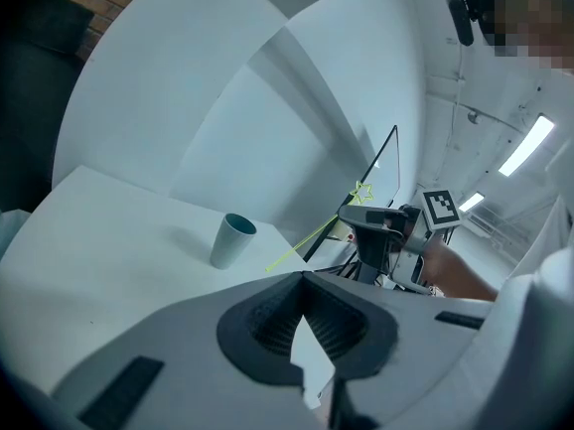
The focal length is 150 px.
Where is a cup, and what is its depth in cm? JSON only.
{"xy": [231, 239], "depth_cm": 28.9}
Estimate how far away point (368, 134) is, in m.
0.983
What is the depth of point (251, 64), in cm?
48.5
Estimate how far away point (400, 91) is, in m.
1.023
